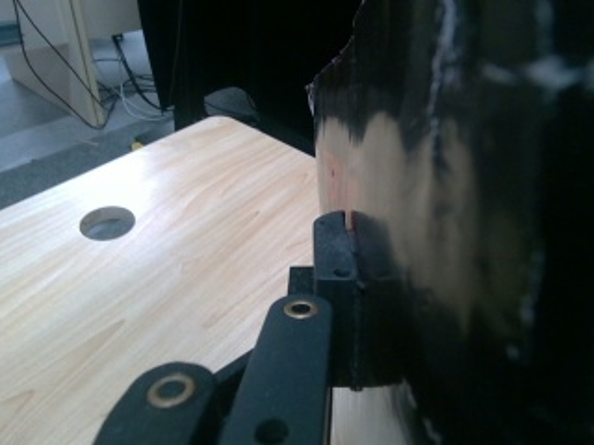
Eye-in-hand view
how far is the spot at x=162, y=38 from the spot at x=197, y=169 in real life
approx. 1.035 meters

ok so the spot at x=23, y=347 and the spot at x=162, y=38, which one is further away from the camera in this shot
the spot at x=162, y=38

What's the distance from my viewpoint to the spot at x=294, y=21?
approx. 1.383 meters

What's the camera depth reading for the spot at x=232, y=316?
approx. 0.341 meters

Report the depth value at the spot at x=273, y=190.
approx. 0.479 meters

